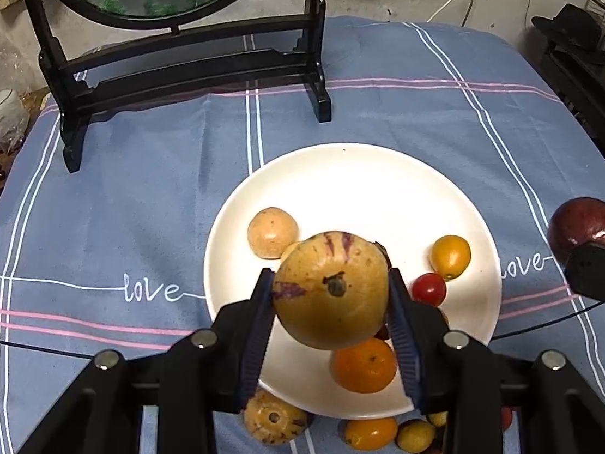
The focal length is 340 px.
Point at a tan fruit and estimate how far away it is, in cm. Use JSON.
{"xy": [273, 232], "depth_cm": 27.5}
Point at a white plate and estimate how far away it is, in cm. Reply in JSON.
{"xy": [356, 176], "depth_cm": 34.0}
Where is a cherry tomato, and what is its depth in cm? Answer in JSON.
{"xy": [428, 288], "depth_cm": 25.6}
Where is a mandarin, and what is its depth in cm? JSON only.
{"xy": [364, 363], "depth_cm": 21.0}
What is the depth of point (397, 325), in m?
0.098
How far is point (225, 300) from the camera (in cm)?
24.5
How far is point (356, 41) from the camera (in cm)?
51.5
